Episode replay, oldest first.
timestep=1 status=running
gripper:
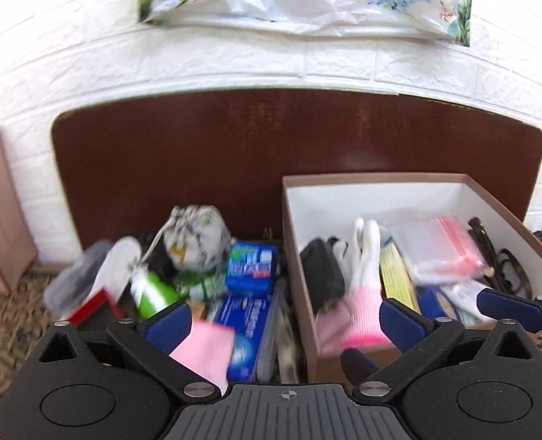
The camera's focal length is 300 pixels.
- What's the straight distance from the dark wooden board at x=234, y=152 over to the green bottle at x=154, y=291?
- Approx. 20.3 cm.
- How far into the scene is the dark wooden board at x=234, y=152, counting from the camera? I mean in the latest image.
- Approx. 38.5 cm.
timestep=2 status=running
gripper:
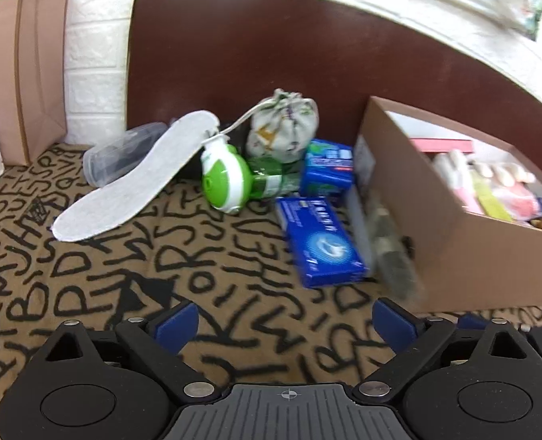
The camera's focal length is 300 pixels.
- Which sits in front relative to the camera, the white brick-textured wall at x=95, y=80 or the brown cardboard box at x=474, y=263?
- The brown cardboard box.
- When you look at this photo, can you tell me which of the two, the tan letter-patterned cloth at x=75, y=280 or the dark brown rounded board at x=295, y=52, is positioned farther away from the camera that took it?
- The dark brown rounded board.
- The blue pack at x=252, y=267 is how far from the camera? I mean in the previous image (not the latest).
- Approx. 33.7 cm.
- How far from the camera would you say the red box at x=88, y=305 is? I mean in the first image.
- Approx. 30.5 cm.
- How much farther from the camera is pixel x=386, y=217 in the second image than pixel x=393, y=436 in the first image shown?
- 22.7 cm.
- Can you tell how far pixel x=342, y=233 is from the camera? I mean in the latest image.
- Approx. 28.1 cm.
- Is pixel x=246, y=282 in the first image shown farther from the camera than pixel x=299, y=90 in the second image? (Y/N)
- N.
